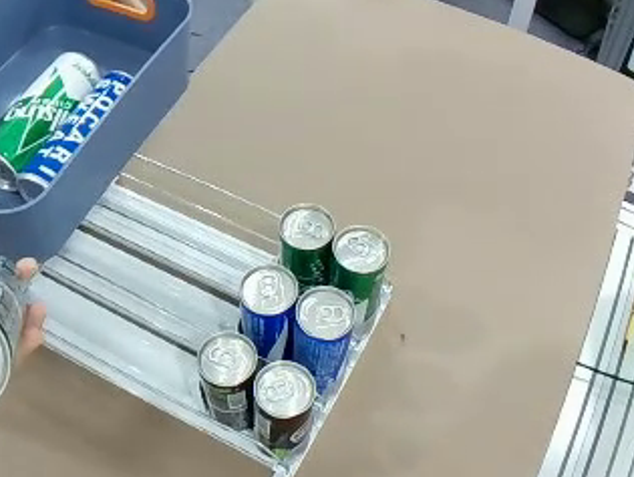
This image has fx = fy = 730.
Input: Say which is nearer to the lens: the spot at (494, 435) or the spot at (282, 21).
(A) the spot at (282, 21)
(B) the spot at (494, 435)
Output: (B) the spot at (494, 435)
Input: Checking: how far is the spot at (427, 278) from my camera right now?
(A) 40 cm
(B) 20 cm
(C) 81 cm
Output: (C) 81 cm
Input: What is the direct line distance between the spot at (494, 435) and the spot at (290, 9)?
(A) 69 cm
(B) 40 cm
Output: (A) 69 cm
Input: Estimate the real-world distance between the spot at (512, 129) and the spot at (546, 111).
(A) 7 cm
(B) 12 cm
(C) 4 cm
Output: (A) 7 cm
Input: is the spot at (512, 129) further away than 200 cm from cam
(A) Yes
(B) No
Output: (B) No
Input: Could you tell me how far apart the spot at (157, 268) and the spot at (282, 21) really are?
(A) 86 cm
(B) 46 cm
Output: (B) 46 cm
Input: What depth would a depth sensor at the camera report for the spot at (157, 268)?
(A) 38 cm
(B) 78 cm
(C) 55 cm
Output: (B) 78 cm
